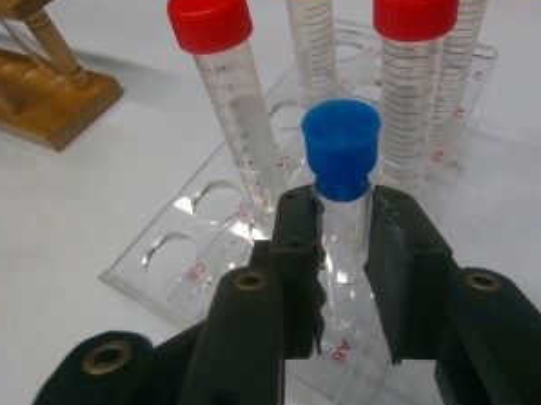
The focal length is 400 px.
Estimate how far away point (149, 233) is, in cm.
13.0
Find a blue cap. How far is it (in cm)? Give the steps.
Location: (340, 122)
Edges: (341, 100), (341, 200)
Span in the image = 200 − 100 = 100 px
Actual span ≈ 1.8 cm
Depth = focal length × actual span ÷ span in the image = 400 × 1.8 ÷ 100 = 7.2 cm
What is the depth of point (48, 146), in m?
0.266
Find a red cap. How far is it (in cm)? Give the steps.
Location: (207, 9)
Edges: (173, 26), (247, 8)
Span in the image = √((247 − 173)² + (26 − 8)²) = 76 px
Actual span ≈ 2.0 cm
Depth = focal length × actual span ÷ span in the image = 400 × 2.0 ÷ 76 = 10.5 cm
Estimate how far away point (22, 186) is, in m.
0.252
